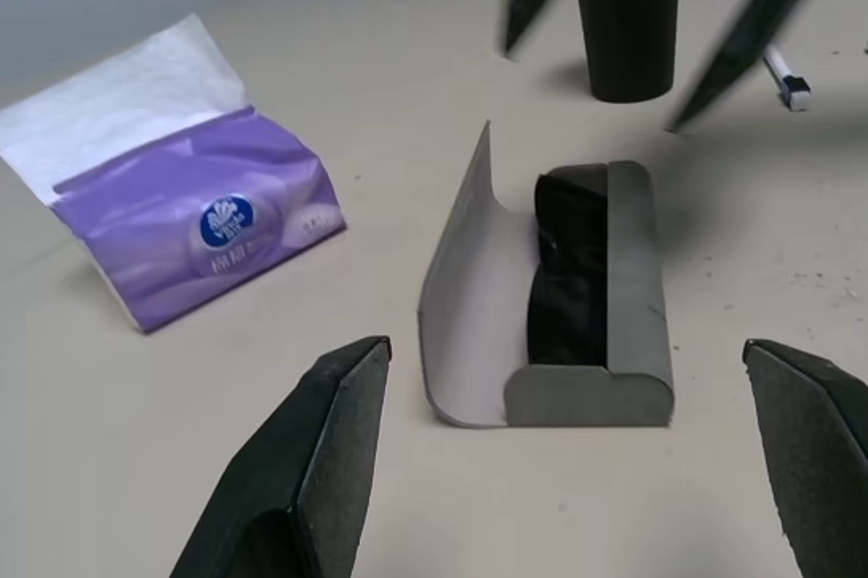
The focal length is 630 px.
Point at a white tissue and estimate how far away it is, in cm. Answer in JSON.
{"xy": [171, 83], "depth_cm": 32.2}
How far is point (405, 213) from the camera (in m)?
0.366
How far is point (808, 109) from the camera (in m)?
0.394
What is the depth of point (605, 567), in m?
0.176
